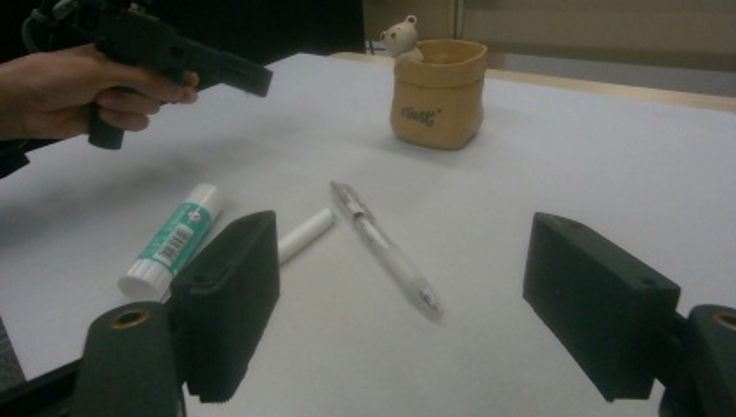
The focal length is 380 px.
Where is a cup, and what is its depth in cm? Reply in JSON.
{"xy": [438, 82], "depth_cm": 29.8}
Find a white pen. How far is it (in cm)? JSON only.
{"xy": [405, 273], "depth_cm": 22.0}
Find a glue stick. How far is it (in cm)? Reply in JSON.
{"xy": [164, 256], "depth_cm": 23.1}
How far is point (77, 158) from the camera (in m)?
0.397
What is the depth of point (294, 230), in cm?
25.2
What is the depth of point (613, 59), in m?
1.372
